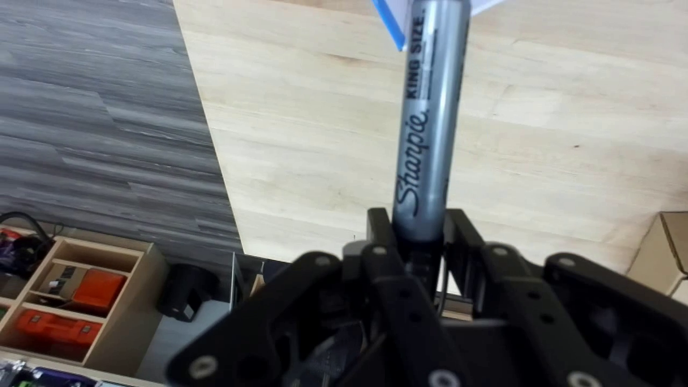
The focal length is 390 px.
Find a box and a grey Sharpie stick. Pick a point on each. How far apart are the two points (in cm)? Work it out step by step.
Box: at (391, 23), depth ≈ 19.9 cm
Grey Sharpie stick: at (430, 118), depth ≈ 13.7 cm
Offset across the image ≈ 6.0 cm
Depth offset = 19.9 - 13.7 = 6.2 cm
Total distance = sqrt(offset across the image^2 + depth offset^2) = sqrt(6.0^2 + 6.2^2) = 8.6 cm
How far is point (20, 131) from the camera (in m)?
2.146
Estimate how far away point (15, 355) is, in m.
2.531
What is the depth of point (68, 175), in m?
2.419
